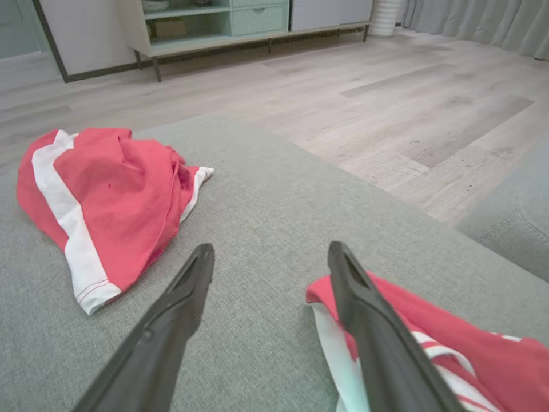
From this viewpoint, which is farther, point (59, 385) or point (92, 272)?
point (92, 272)

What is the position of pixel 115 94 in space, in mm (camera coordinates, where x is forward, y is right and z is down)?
(1570, -879, -616)

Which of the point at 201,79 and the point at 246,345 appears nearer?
the point at 246,345

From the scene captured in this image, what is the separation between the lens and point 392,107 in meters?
1.486

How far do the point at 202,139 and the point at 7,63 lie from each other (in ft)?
9.075

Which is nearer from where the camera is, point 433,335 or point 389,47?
point 433,335

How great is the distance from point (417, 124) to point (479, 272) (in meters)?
1.288

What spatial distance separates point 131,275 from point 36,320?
0.231 ft

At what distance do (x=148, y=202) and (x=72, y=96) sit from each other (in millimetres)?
1769

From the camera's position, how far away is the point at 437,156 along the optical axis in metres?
1.122

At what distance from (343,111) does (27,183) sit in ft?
4.513

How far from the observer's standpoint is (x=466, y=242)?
10.15 inches

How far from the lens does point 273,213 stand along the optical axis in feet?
0.882

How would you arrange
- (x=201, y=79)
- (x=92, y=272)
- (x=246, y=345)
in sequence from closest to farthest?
(x=246, y=345) < (x=92, y=272) < (x=201, y=79)

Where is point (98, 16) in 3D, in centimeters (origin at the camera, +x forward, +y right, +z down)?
(165.2, -102.7, -110.2)

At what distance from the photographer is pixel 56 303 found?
0.624ft

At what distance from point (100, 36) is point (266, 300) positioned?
213.7 centimetres

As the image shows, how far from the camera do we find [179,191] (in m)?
0.242

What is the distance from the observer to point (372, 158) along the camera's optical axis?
3.596 feet

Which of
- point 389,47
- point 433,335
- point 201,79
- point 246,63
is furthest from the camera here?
point 389,47

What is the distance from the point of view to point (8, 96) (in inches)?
61.48

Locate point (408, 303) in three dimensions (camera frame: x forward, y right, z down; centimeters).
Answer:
(15.2, 7.3, 5.3)

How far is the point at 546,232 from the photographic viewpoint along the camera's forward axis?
0.333 meters
